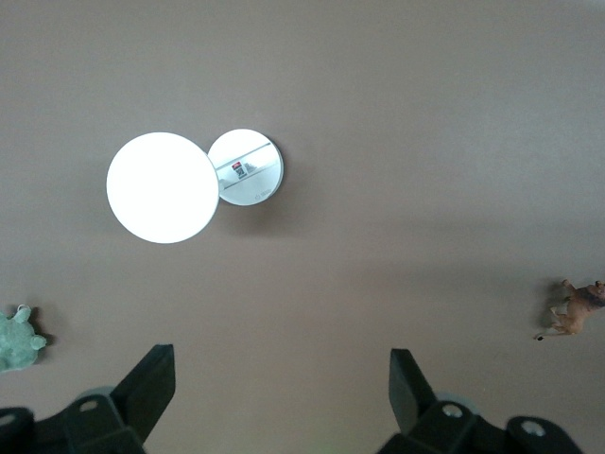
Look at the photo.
distance from camera to the surface at (434, 360)? (Unit: mm) Leave out the unit.
632

If you measured straight from the surface at (434, 360) to the lion at (577, 310) with a ruler, what would you get? (Unit: mm) Leave out the unit.
232

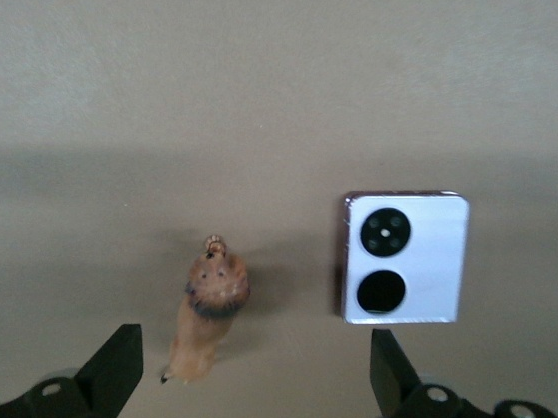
distance from camera to the lion at (207, 310)? (Unit: mm) Leave out the unit.
182

If you measured straight from the surface at (38, 43) to the surface at (449, 28) with a ruler, what would you get? (Unit: mm) Leave out the unit.
236

